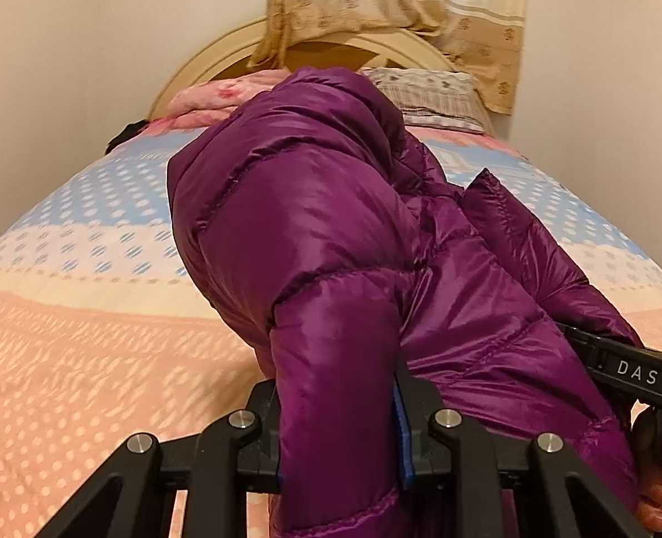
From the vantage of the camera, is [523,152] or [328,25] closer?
[328,25]

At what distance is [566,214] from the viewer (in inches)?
28.07

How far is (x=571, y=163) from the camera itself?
173.1cm

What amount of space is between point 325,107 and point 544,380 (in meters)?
0.14

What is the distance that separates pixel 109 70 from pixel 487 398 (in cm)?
225.2

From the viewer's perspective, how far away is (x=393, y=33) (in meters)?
1.41

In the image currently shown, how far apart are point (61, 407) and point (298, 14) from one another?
1.76m

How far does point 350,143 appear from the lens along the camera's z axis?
132 millimetres

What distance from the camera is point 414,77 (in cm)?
144.9

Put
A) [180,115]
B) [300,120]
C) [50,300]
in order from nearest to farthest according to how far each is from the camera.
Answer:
1. [300,120]
2. [50,300]
3. [180,115]

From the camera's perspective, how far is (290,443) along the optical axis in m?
0.07

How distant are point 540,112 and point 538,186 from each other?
120.6 centimetres

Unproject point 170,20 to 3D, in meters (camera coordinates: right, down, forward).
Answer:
(-0.876, -1.324, 1.338)

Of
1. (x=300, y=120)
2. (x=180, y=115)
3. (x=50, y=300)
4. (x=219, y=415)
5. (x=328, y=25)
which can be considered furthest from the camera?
(x=328, y=25)

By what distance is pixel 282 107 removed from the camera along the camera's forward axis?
0.439ft

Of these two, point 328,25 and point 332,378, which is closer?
point 332,378

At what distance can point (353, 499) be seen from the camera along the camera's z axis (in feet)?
0.23

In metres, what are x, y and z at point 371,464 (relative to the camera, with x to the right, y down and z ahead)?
(0.010, 0.049, 0.076)

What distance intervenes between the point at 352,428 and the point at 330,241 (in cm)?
5.2

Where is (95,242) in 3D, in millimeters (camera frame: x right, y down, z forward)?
(-399, -43, 481)

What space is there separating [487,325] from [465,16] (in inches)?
77.45

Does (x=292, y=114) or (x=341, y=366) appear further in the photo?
(x=292, y=114)

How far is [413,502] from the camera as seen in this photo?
0.08 metres
